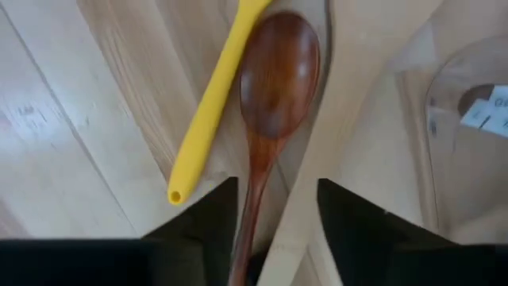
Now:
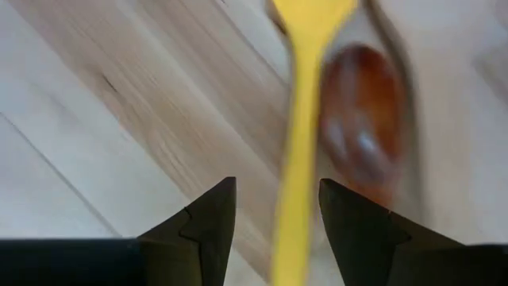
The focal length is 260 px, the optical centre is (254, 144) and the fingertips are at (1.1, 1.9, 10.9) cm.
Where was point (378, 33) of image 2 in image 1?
[325, 15]
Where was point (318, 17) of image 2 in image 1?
out of view
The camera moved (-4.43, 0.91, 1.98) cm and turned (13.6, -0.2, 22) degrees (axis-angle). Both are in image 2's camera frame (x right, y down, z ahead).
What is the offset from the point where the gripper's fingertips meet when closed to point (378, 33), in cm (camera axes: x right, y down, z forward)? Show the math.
Match in image 1: (325, 15)
Lens distortion: small
With the camera's turn undone = (325, 15) rotated by (-13.6, 0.2, -22) degrees = (282, 68)
Disparity in x = 282 − 378 = -96 px
Pixels from centre = 282 − 254 = 28 px
Depth = (focal length × move right − pixels from centre × move ahead) ÷ disparity = (260 × (-4.43) − 28 × 1.98) ÷ (-96) = (-1151.8 − 55.44) ÷ (-96) = -1207.24 ÷ (-96) = 12.6 cm
Right of the camera = (x − centre x) × depth ÷ focal length = (378 − 254) × 12.6 ÷ 260 = 6.0 cm
Down from the camera = (y − centre y) × depth ÷ focal length = (33 − 144) × 12.6 ÷ 260 = -5.4 cm
From the fingertips = (right, down, depth) − fingertips = (6.0, -5.4, 12.6) − (1.1, 1.9, 10.9) = (4.9, -7.3, 1.7) cm
Between the fingers? no
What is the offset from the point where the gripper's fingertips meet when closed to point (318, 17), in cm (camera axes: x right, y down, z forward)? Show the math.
Match in image 1: out of view, so can't triangulate
Depth ≈ 11.7 cm
Right of the camera = (x − centre x) × depth ÷ focal length = (318 − 254) × 11.7 ÷ 260 = 2.9 cm
Down from the camera = (y − centre y) × depth ÷ focal length = (17 − 144) × 11.7 ÷ 260 = -5.7 cm
From the fingertips = (right, down, depth) − fingertips = (2.9, -5.7, 11.7) − (1.1, 1.9, 10.9) = (1.8, -7.6, 0.8) cm
Between the fingers? no
